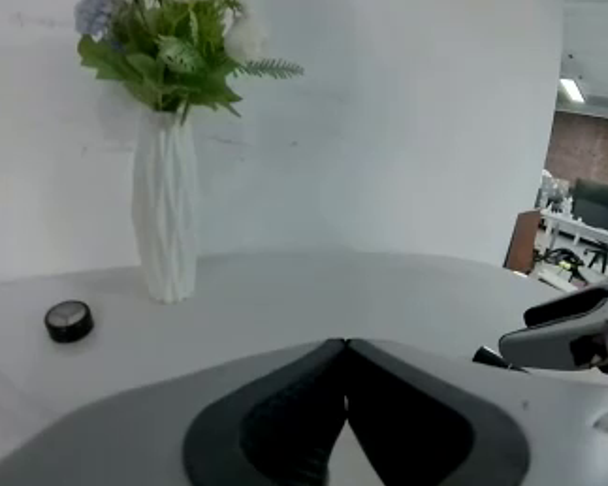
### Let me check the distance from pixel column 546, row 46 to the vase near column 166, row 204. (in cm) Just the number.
155.1

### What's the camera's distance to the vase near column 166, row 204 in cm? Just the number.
27.5

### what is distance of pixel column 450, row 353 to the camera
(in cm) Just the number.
28.6

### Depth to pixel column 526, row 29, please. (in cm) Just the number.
66.9

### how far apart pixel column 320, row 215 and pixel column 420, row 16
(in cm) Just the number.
47.8

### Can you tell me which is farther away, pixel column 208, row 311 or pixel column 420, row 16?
pixel column 420, row 16

